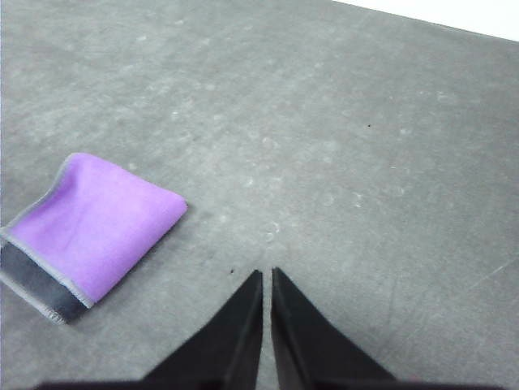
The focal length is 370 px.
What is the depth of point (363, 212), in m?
0.35
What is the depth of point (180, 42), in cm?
57.9
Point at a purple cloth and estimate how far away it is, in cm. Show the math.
Position in the image: (101, 215)
Edges: (48, 271), (134, 175)
Span in the image = sqrt((134 - 48)^2 + (271 - 175)^2) = 129 px
Real span ≈ 10.9 cm
Depth = focal length * real span / span in the image = 370 * 10.9 / 129 = 31.3 cm
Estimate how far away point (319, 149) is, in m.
0.41
